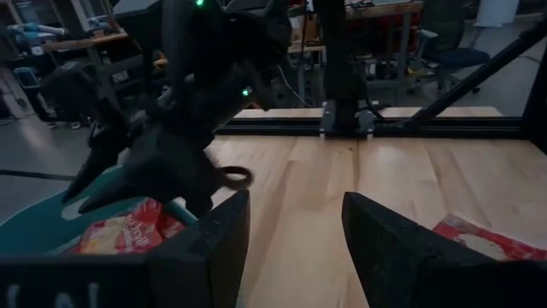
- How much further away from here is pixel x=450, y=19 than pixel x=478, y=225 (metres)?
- 2.57 m
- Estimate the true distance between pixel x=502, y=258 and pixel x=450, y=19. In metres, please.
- 3.49 m
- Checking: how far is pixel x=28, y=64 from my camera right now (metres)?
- 3.14 m
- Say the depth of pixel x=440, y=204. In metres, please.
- 0.41 m
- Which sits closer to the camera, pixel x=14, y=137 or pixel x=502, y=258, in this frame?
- pixel x=502, y=258
